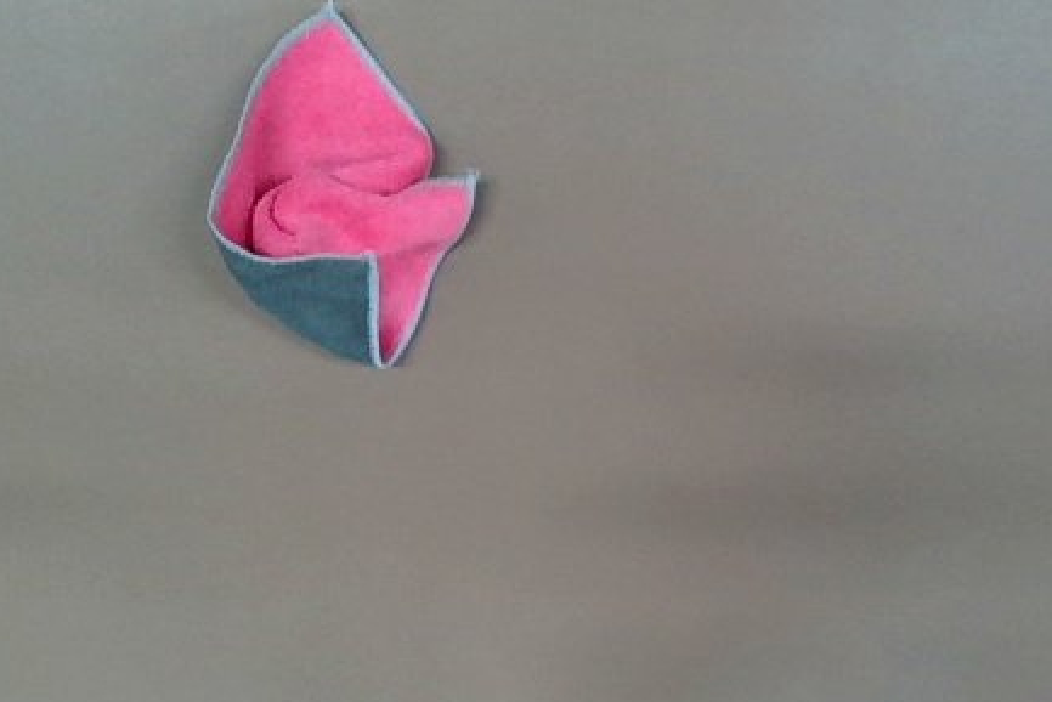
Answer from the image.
Can you estimate how wide the towel actually is (cm)?
Answer:
13.3
